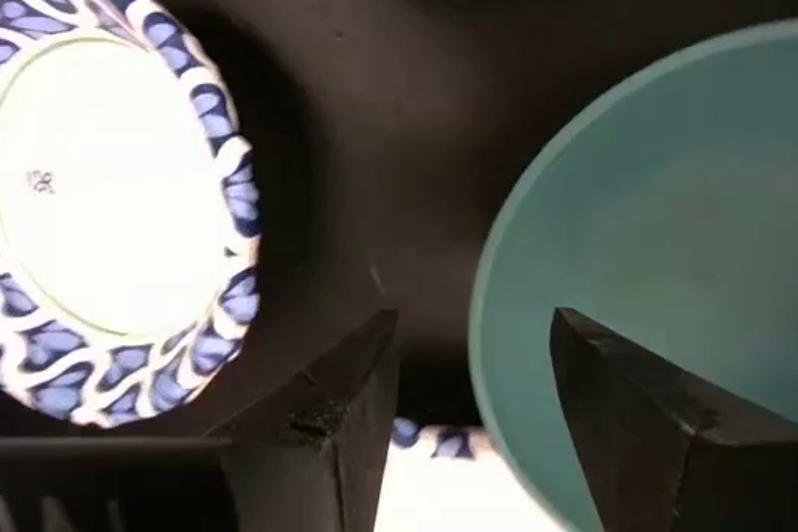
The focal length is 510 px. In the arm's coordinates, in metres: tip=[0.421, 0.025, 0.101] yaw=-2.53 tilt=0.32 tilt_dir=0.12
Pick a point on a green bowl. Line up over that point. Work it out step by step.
Green bowl: pixel (753, 238)
Where the gripper would land: (513, 298)
Offset right in the picture: about 0.071 m
Offset up in the picture: about 0.012 m
Picture right, in the arm's axes = (cos(yaw), sin(yaw)) = (cos(-2.53), sin(-2.53)) = (-0.819, -0.574)
Picture up, in the arm's axes = (-sin(yaw), cos(yaw)) = (0.574, -0.819)
Move = offset right * picture right + offset up * picture up = 0.071 * (-0.819, -0.574) + 0.012 * (0.574, -0.819) = (-0.051, -0.051) m
Goal = tip + move = (0.421, 0.025) + (-0.051, -0.051) = (0.370, -0.026) m
Length of the move = sqrt((-0.051)^2 + (-0.051)^2) = 0.072 m
Lined up to begin with (within 0.02 m)? 0.072 >= 0.02, so no
